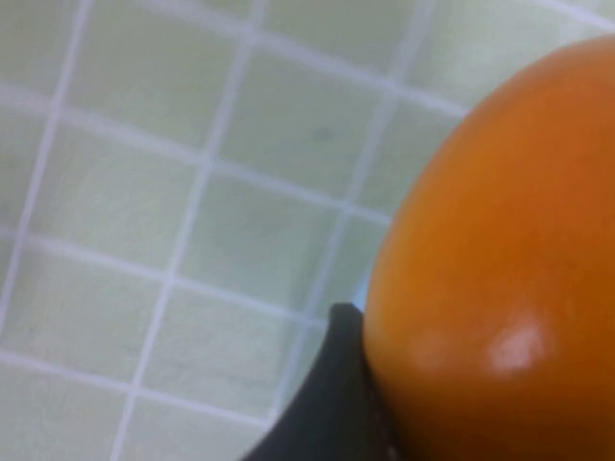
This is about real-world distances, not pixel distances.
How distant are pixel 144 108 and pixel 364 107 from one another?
0.078 m

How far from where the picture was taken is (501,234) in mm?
80

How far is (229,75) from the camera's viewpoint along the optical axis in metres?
0.207

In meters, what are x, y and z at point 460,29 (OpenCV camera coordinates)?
(0.055, -0.076, 0.208)

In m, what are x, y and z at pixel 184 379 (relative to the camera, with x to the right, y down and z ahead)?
(-0.047, 0.052, 0.224)

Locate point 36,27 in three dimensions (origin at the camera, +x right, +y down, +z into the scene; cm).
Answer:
(-9.2, -7.4, 20.0)

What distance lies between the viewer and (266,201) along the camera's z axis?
21.4 cm

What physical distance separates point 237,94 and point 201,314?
8.2 cm

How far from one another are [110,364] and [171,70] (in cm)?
11.1

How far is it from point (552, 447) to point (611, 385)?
0.011 metres

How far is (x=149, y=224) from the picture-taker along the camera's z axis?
0.701ft

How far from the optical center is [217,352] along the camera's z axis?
0.223 meters

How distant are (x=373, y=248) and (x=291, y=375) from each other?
0.058 m

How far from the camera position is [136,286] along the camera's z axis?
0.713 feet

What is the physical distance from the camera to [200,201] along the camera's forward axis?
213 mm

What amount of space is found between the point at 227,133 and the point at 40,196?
70mm

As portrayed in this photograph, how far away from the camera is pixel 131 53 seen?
0.669 feet

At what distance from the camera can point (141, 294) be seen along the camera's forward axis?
0.218 metres
